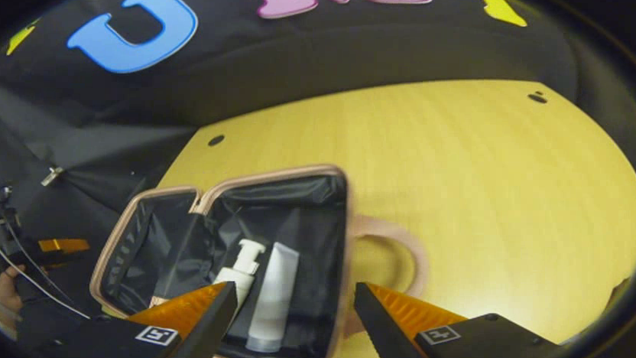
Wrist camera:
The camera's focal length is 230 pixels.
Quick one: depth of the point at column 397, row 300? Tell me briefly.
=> That's 0.108 meters.
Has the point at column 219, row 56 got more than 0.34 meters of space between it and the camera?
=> yep
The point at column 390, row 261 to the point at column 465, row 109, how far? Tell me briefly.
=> I'd say 0.423 meters.
